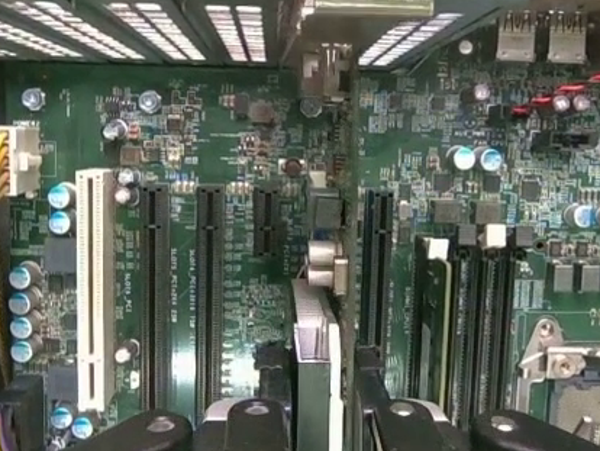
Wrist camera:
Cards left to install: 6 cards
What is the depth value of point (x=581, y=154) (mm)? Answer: 212 mm
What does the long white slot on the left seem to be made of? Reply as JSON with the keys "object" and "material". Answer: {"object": "long white slot", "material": "plastic"}
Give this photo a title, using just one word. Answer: Electronics
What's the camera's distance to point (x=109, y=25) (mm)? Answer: 129 mm
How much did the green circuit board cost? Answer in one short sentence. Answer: The photo can't show what the board cost.
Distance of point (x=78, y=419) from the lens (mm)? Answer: 213 mm
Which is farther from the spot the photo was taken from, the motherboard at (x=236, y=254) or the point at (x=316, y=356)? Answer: the motherboard
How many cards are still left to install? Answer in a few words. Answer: 6 cards
